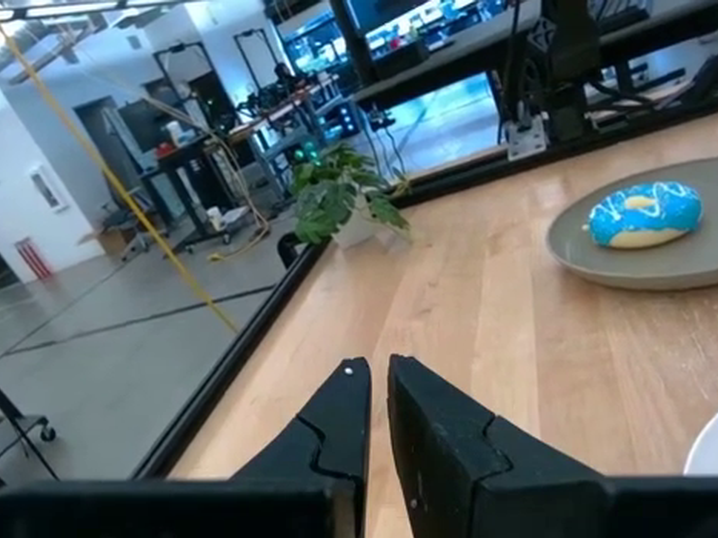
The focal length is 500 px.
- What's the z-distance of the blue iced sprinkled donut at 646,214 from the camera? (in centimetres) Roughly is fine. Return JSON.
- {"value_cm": 39}
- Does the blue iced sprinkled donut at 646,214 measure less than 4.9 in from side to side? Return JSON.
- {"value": true}
